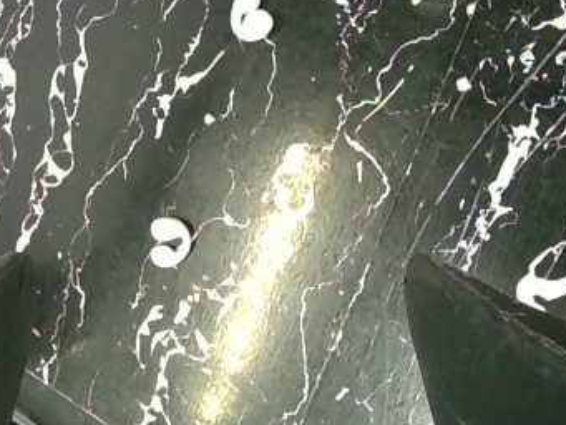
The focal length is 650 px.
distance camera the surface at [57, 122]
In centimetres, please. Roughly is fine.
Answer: Depth: 40cm.
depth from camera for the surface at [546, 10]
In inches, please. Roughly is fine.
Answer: I'd say 12in.
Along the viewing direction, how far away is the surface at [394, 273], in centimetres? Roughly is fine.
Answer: Roughly 33cm from the viewpoint.
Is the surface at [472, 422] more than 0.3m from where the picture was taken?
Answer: Nope.
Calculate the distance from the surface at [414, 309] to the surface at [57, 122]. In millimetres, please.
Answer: roughly 315mm
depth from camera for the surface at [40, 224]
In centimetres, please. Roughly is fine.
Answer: About 41cm from the camera.
